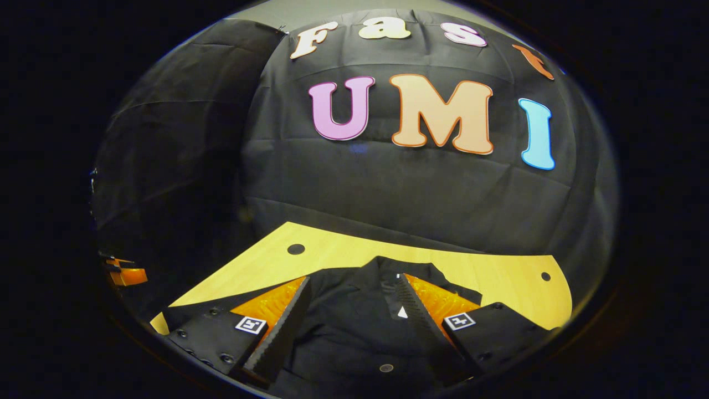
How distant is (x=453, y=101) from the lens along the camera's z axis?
1.339ft

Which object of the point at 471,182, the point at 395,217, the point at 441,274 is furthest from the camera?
the point at 395,217

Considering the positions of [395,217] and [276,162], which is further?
[276,162]

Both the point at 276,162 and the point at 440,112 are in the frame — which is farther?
the point at 276,162

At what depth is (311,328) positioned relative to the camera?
0.27m

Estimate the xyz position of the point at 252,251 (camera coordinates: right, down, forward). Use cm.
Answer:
(-30.2, 11.9, 49.7)

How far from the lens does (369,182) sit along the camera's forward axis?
2.240ft

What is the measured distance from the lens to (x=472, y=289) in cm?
35.0

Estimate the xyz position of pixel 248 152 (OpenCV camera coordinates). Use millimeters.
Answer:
(-556, -405, 829)

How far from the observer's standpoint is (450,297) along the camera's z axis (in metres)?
0.10

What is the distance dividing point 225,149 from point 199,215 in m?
0.41

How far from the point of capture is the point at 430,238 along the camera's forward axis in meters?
0.66

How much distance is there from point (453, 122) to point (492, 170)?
22.0cm

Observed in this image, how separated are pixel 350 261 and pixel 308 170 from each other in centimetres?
50.1

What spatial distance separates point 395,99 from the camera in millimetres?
494

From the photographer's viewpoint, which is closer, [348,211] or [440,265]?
[440,265]

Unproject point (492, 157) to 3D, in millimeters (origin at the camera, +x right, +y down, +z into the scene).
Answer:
(473, -225, 441)

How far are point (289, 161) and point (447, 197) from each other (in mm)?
703

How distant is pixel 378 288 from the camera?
37.4cm

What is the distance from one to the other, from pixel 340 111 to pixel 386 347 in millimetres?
813

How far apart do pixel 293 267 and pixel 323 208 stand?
1.382ft

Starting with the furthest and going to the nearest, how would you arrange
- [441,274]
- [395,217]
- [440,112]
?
[395,217] → [440,112] → [441,274]

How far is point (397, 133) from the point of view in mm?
555
